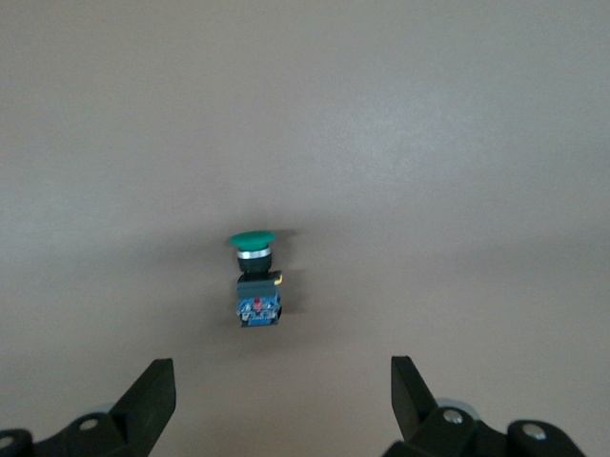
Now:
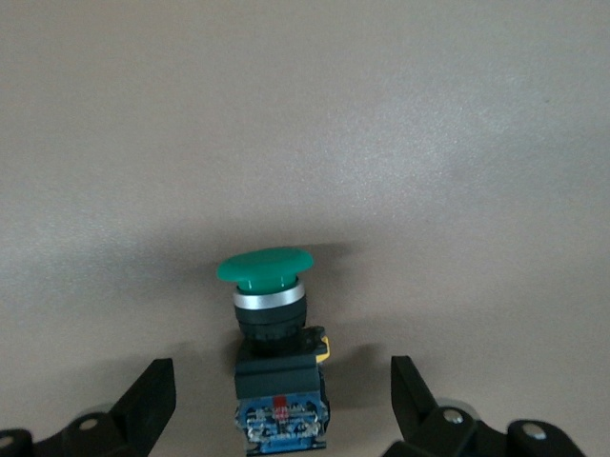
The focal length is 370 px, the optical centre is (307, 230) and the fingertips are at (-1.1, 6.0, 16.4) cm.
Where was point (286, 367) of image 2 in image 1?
[260, 286]
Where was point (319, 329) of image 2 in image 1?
[278, 271]
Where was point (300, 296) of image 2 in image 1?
[269, 253]
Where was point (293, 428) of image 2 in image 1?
[262, 314]
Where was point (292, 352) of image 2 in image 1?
[263, 279]
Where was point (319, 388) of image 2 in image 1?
[276, 296]
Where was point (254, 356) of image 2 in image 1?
[245, 280]
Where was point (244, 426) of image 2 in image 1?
[240, 313]
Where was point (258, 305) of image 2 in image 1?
[248, 256]
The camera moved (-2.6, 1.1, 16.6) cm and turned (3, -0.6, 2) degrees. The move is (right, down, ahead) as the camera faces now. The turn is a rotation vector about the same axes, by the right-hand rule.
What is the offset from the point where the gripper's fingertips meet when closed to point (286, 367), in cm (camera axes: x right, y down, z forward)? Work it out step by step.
Match in image 1: (260, 286)
Lens distortion: small
Corrected for the turn = (260, 286) rotated by (-3, 0.6, -2) degrees = (266, 307)
Shift in y = 307 - 367 = -60 px
Pixels from centre = 307 - 230 = 77 px
Depth = (focal length * move down - pixels from centre * move ahead) / shift = (370 * 1.1 - 77 * 16.6) / (-60) = (407 - 1278.2) / (-60) = -871.2 / (-60) = 14.5 cm
Right of the camera = (x - centre x) * depth / focal length = (286 - 307) * 14.5 / 370 = -0.8 cm
Down from the camera = (y - centre y) * depth / focal length = (367 - 230) * 14.5 / 370 = 5.4 cm
From the fingertips = (right, down, depth) - fingertips = (-0.8, 5.4, 14.5) - (-1.1, 6.0, 16.4) = (0.3, -0.6, -1.9) cm
If I closed now, would that point be between the fingertips? yes
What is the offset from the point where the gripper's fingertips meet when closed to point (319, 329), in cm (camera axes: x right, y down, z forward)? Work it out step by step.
Match in image 1: (278, 271)
Lens distortion: small
Corrected for the turn = (278, 271) rotated by (-3, 0.6, -2) degrees = (283, 292)
Shift in y = 292 - 329 = -37 px
Pixels from centre = 292 - 230 = 62 px
Depth = (focal length * move down - pixels from centre * move ahead) / shift = (370 * 1.1 - 62 * 16.6) / (-37) = (407 - 1029.2) / (-37) = -622.2 / (-37) = 16.8 cm
Right of the camera = (x - centre x) * depth / focal length = (319 - 307) * 16.8 / 370 = 0.5 cm
Down from the camera = (y - centre y) * depth / focal length = (329 - 230) * 16.8 / 370 = 4.5 cm
From the fingertips = (right, down, depth) - fingertips = (0.5, 4.5, 16.8) - (-1.1, 6.0, 16.4) = (1.6, -1.5, 0.4) cm
If I closed now, would that point be between the fingertips? maybe
